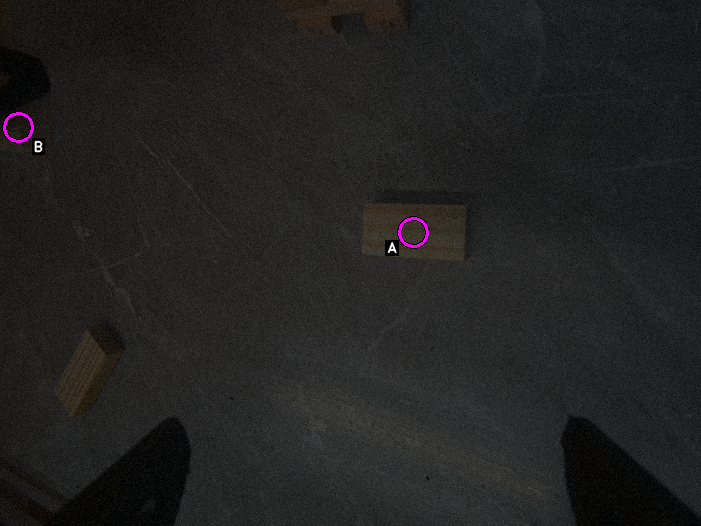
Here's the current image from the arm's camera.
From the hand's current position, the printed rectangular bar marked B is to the left.
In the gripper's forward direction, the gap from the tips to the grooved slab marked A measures 5.0 inches.
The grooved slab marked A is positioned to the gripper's right.
